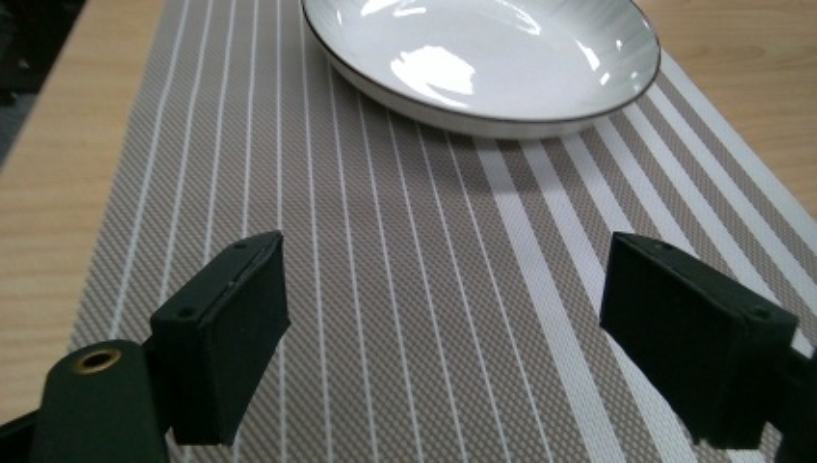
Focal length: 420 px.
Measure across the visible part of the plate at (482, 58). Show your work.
Physical span ≈ 15.3 cm
Opposite edges: (338, 69), (658, 69)
Span in the image = 658 − 338 = 320 px
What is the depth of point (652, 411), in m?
0.135
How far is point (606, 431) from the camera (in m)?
0.130
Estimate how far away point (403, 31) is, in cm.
24.0
